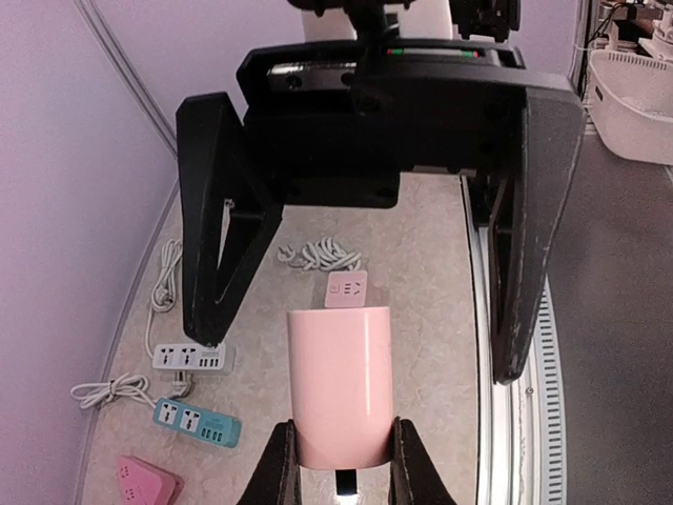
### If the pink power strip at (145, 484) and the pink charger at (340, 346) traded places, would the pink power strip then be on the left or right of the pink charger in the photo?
right

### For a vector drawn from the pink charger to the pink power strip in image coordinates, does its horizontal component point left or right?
left

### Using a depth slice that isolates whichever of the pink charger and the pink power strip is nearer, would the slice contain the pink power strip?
no

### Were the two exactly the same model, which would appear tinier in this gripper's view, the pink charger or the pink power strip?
the pink power strip

